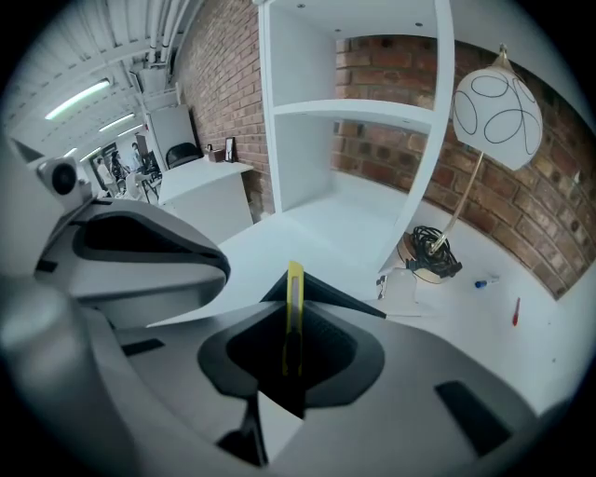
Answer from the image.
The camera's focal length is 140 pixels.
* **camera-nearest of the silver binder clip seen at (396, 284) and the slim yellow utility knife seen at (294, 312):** the slim yellow utility knife
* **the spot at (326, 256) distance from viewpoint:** 11 inches
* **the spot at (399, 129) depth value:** 12 inches
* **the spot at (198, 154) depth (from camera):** 63 inches
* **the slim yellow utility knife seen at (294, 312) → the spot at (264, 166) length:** 36 inches
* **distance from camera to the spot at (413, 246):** 10 inches
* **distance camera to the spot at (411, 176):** 13 inches
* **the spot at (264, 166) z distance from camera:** 33 inches
